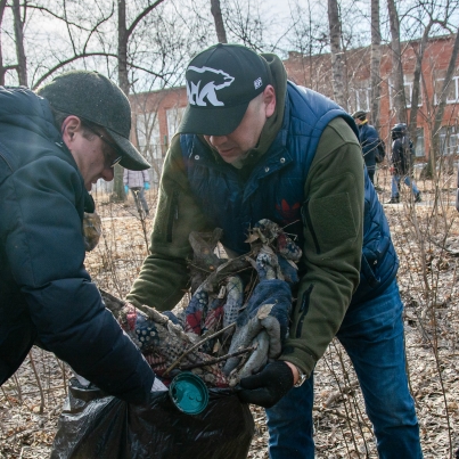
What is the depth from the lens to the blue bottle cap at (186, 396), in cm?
165.4
